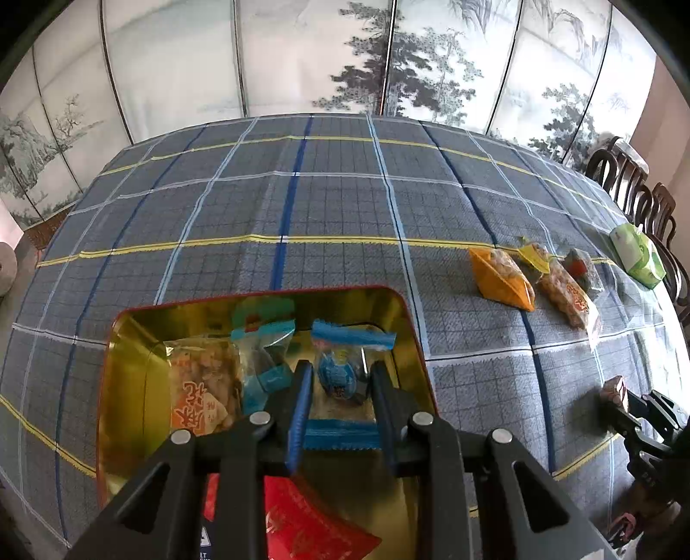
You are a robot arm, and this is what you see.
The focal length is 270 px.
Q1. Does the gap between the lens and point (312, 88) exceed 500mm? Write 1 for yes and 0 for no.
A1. 1

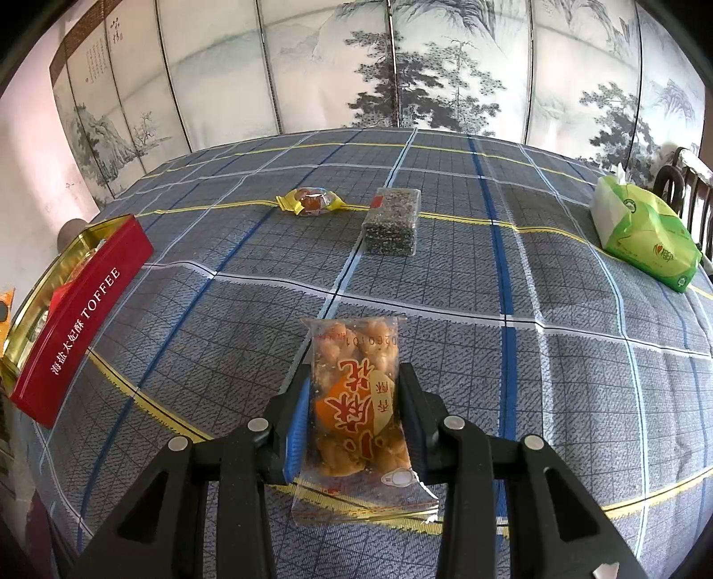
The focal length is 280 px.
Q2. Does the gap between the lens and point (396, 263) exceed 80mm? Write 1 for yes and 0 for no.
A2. 1

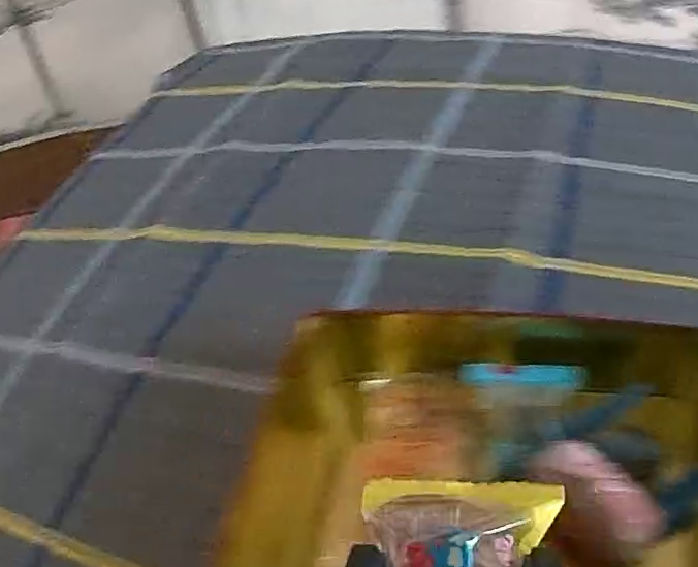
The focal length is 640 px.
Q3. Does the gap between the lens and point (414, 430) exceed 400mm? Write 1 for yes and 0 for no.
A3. 0

